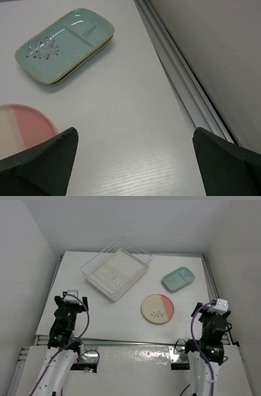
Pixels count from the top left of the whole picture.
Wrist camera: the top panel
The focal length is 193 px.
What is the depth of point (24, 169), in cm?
7.8
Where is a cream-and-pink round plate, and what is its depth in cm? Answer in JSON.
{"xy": [23, 125], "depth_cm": 35.8}
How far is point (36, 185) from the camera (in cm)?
8.7
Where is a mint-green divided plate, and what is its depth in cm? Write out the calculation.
Position in the image: (65, 45)
Edges: (27, 73), (101, 16)
Apparent size = sqrt((101 - 27)^2 + (73 - 16)^2) = 93 px
Real size: about 22.0 cm
Distance from the camera = focal length * real size / apparent size = 193 * 22.0 / 93 = 45.7 cm
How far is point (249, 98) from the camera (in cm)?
36.8
